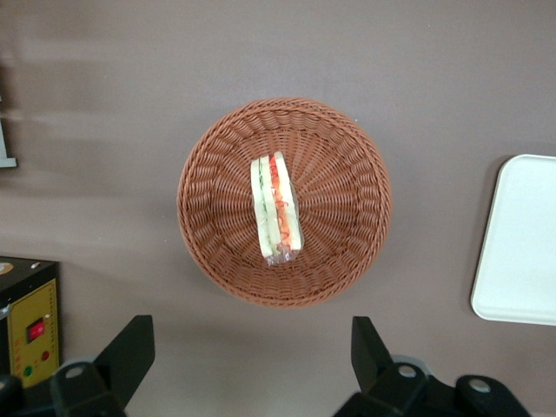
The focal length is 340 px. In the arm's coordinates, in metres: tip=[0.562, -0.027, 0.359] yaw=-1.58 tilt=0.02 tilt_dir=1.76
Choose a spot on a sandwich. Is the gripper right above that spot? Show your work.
Sandwich: pixel (276, 218)
Where the gripper would land: (272, 221)
Offset right in the picture ≈ 0.005 m
Offset up in the picture ≈ 0.003 m
Picture right, in the arm's axes = (cos(yaw), sin(yaw)) = (cos(-1.58), sin(-1.58)) = (-0.009, -1.000)
Picture up, in the arm's axes = (-sin(yaw), cos(yaw)) = (1.000, -0.009)
Move = offset right × picture right + offset up × picture up = 0.005 × (-0.009, -1.000) + 0.003 × (1.000, -0.009) = (0.003, -0.005) m
Target = tip + move = (0.562, -0.027) + (0.003, -0.005) = (0.565, -0.032) m
Distance to move = √(0.003² + (-0.005)²) = 0.006 m
Lined up (within 0.02 m)? 0.006 < 0.02, so yes
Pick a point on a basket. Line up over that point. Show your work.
Basket: pixel (347, 174)
Where the gripper would land: (272, 221)
Offset right in the picture ≈ 0.108 m
Offset up in the picture ≈ 0.051 m
Picture right, in the arm's axes = (cos(yaw), sin(yaw)) = (cos(-1.58), sin(-1.58)) = (-0.009, -1.000)
Picture up, in the arm's axes = (-sin(yaw), cos(yaw)) = (1.000, -0.009)
Move = offset right × picture right + offset up × picture up = 0.108 × (-0.009, -1.000) + 0.051 × (1.000, -0.009) = (0.050, -0.108) m
Target = tip + move = (0.562, -0.027) + (0.050, -0.108) = (0.612, -0.135) m
Distance to move = √(0.050² + (-0.108)²) = 0.119 m
Already lined up (within 0.02 m)? 0.119 ≥ 0.02, so no
